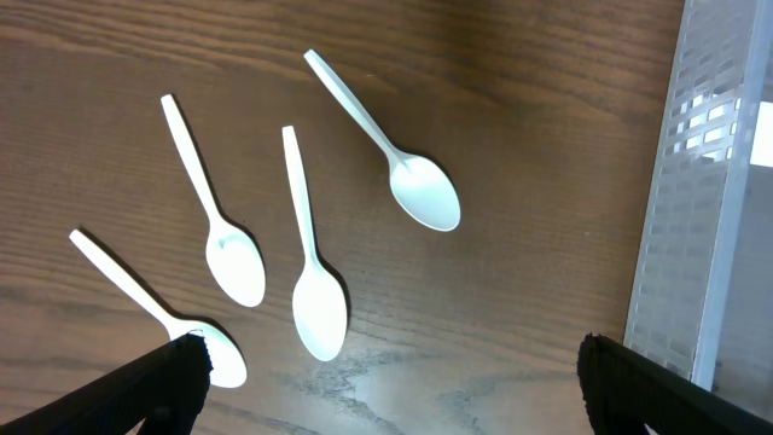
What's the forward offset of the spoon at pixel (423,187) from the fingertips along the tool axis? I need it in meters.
0.19 m in the pointing direction.
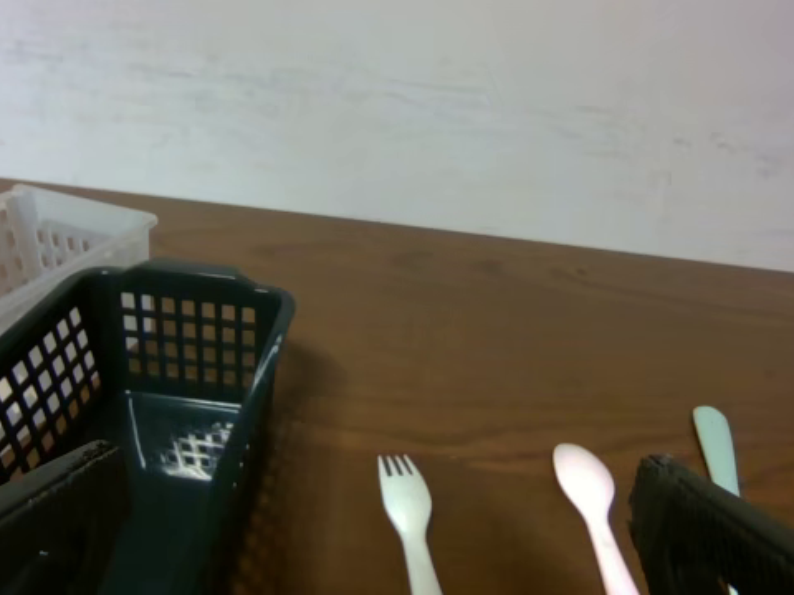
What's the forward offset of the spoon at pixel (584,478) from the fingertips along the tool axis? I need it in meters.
0.16 m in the pointing direction.
